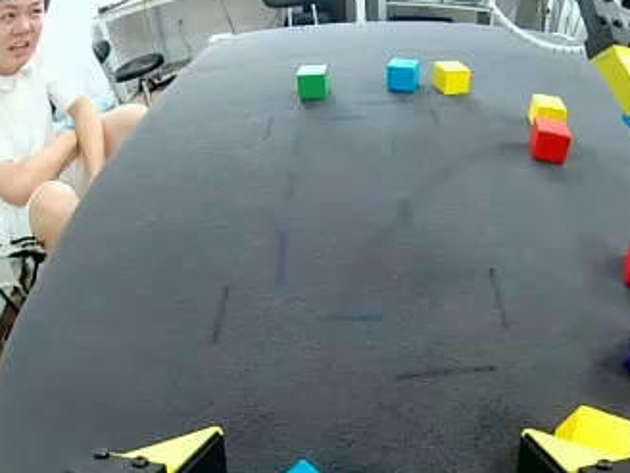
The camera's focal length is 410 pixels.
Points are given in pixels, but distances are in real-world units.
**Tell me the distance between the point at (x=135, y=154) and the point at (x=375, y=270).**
30.0 cm.

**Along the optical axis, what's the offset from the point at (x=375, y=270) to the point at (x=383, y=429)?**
-7.2 cm.

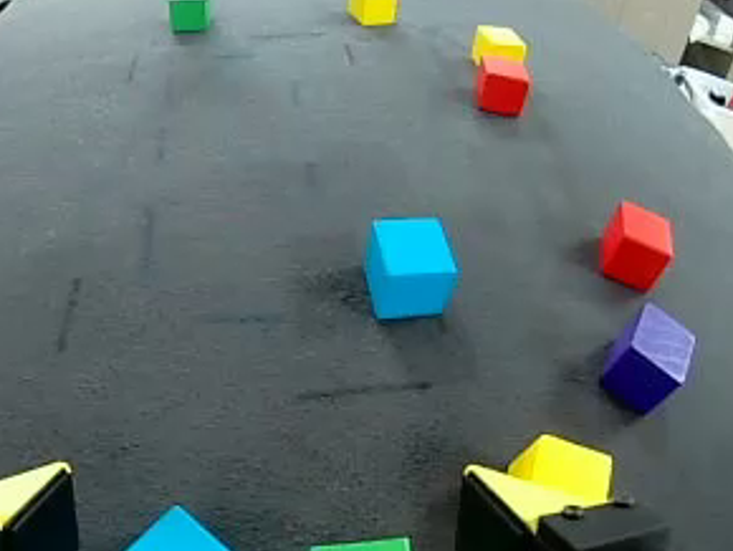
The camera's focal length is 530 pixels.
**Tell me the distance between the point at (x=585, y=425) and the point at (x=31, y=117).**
37.2 cm.

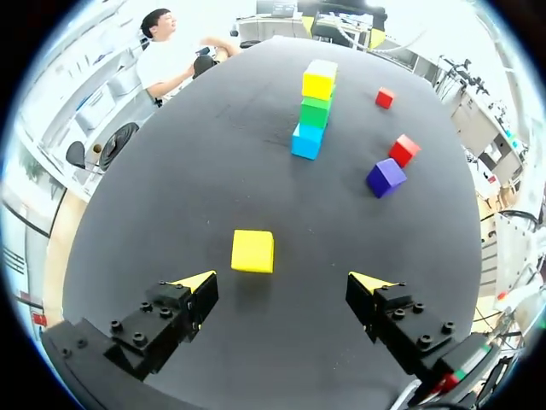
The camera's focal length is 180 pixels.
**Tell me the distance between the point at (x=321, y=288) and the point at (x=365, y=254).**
5.5 cm.

